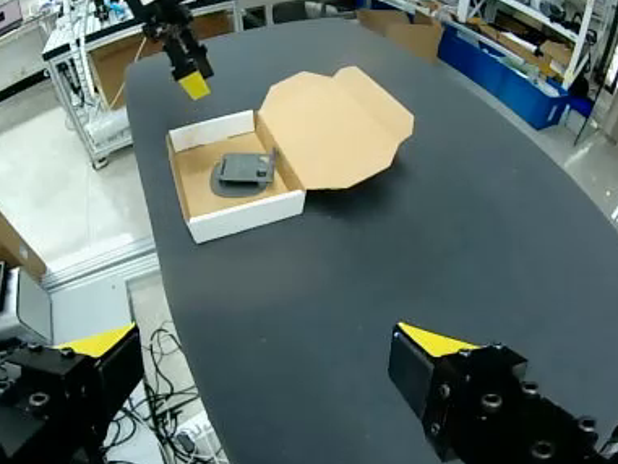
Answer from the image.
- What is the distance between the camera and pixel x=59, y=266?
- 119.0 centimeters or so.
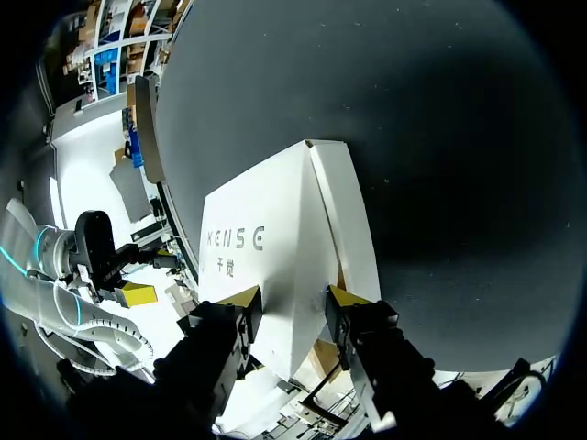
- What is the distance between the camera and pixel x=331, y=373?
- 104.2 centimeters or so.
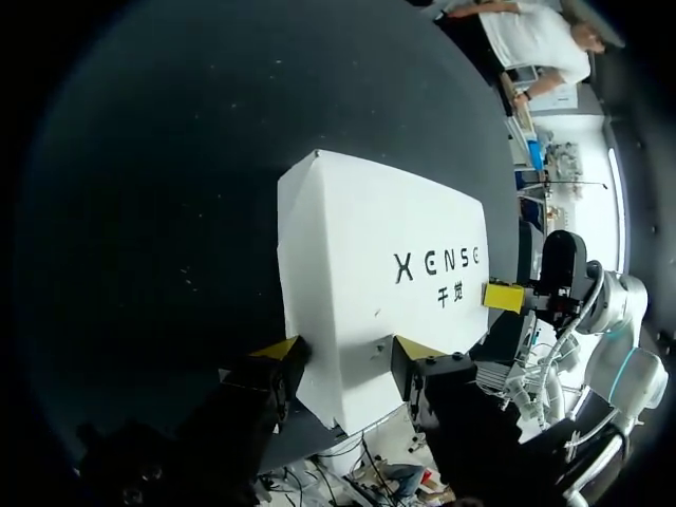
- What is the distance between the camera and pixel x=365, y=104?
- 14.7 centimeters or so.
